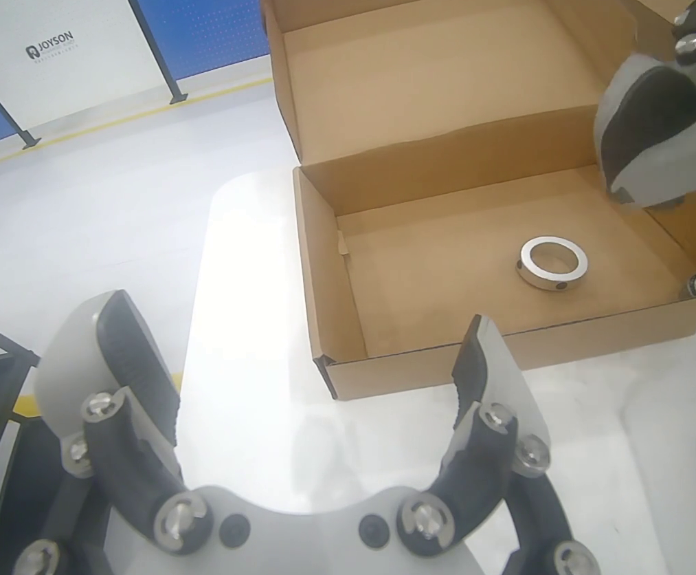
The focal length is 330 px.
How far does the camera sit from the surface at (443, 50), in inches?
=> Approx. 14 inches
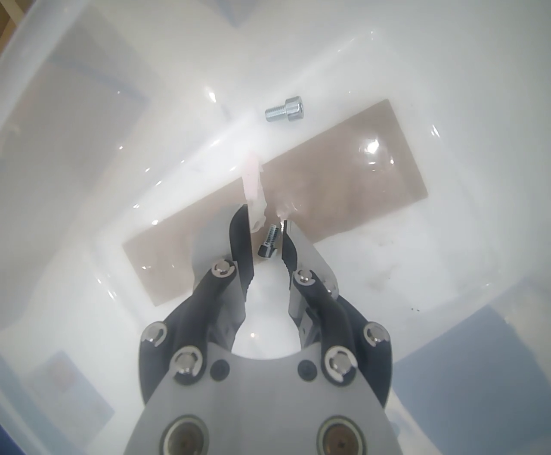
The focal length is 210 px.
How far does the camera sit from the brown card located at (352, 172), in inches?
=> Approx. 5 inches
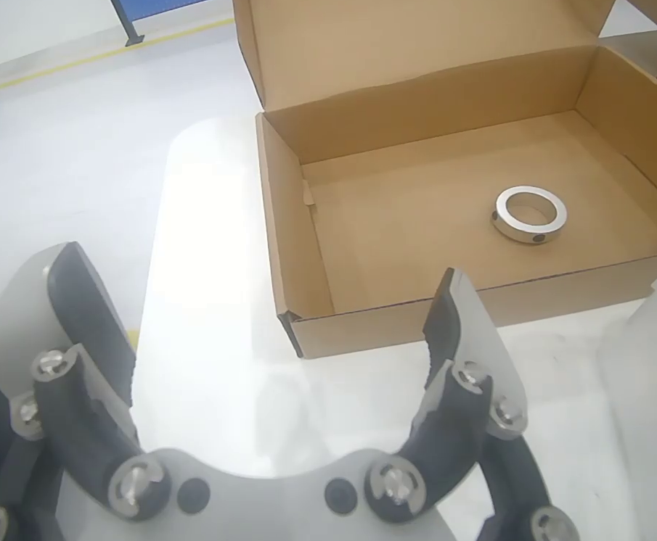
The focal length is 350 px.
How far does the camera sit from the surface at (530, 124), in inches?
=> Approx. 14 inches
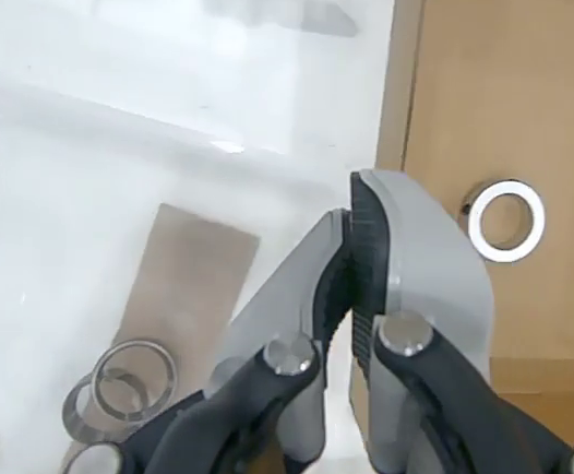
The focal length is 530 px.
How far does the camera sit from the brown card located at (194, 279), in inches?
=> Approx. 12 inches
